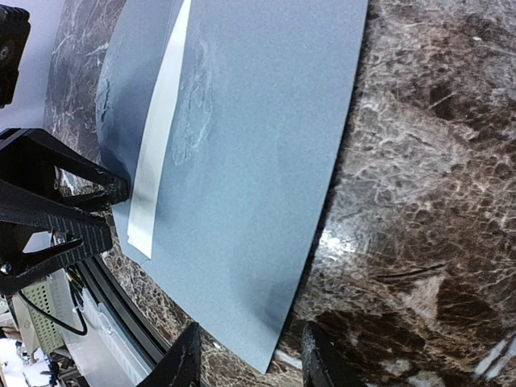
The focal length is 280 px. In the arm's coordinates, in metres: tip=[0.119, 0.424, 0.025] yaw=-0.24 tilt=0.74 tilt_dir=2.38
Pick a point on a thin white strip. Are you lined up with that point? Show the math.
Thin white strip: at (164, 102)
Spot straight below the gripper: (272, 319)
Offset right in the image ≈ -0.068 m
Offset up in the image ≈ 0.096 m
Image right, in the arm's axes = (cos(yaw), sin(yaw)) = (cos(-0.24), sin(-0.24)) = (0.971, -0.238)
Image up, in the arm's axes = (-sin(yaw), cos(yaw)) = (0.238, 0.971)
Move = offset right × image right + offset up × image up = -0.068 × (0.971, -0.238) + 0.096 × (0.238, 0.971) = (-0.043, 0.109) m
Target = tip + move = (0.119, 0.424) + (-0.043, 0.109) = (0.076, 0.533) m
Length of the move = √((-0.043)² + 0.109²) = 0.117 m
Lined up (within 0.02 m)? 0.117 ≥ 0.02, so no
